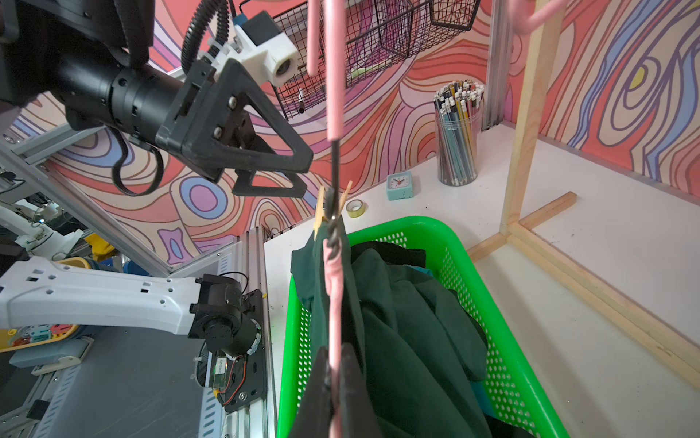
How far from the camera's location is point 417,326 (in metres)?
0.267

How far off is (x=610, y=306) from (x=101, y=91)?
561 mm

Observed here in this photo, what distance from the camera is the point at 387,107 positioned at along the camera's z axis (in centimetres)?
61.5

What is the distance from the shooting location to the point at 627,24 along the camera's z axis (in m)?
0.397

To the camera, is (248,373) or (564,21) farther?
(564,21)

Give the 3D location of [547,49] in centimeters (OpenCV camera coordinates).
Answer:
(20.8, -15.6, 24.1)

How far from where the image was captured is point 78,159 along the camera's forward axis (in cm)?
48.5

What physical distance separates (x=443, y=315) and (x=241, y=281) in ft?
1.490

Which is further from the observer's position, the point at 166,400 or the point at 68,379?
the point at 68,379

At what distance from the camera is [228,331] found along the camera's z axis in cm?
37.2

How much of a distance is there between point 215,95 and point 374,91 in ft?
1.656

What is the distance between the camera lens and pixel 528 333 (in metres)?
0.335

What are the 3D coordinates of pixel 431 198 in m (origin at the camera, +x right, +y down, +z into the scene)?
(0.214, -0.043, 0.558)

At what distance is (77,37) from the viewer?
0.184 m

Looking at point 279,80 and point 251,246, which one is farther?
point 251,246

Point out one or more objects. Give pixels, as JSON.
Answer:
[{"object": "pink wire hanger", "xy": [335, 288]}]

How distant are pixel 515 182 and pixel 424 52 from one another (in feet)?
1.273

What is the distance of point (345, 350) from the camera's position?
0.082 m
